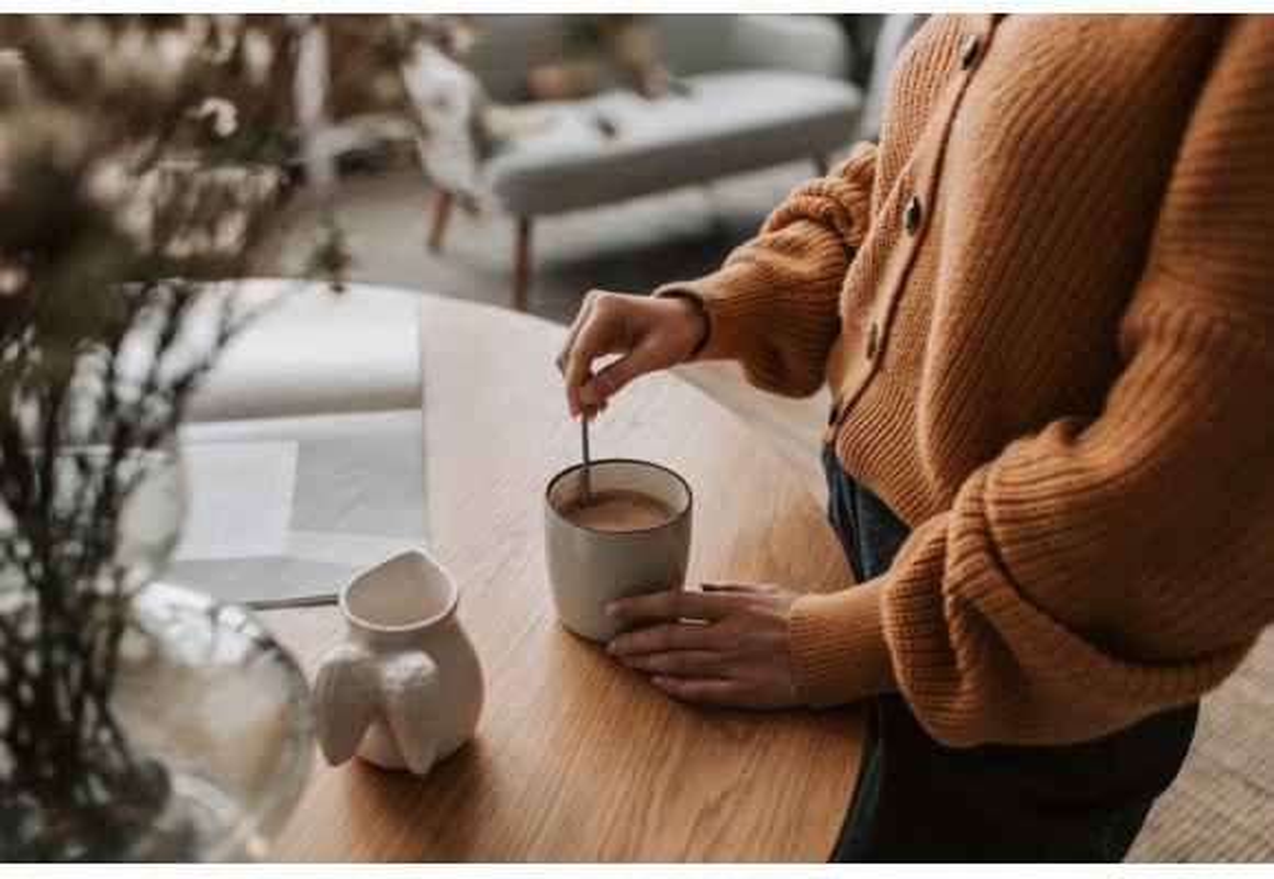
The vector from the open magazine at column 306, row 453 to point column 225, row 625 has a length of 13 inches.
The gray mug at column 613, row 539 sits 43 inches from the camera.
Checking the open magazine against point column 130, row 741, the farther from the camera turns out to be the open magazine.
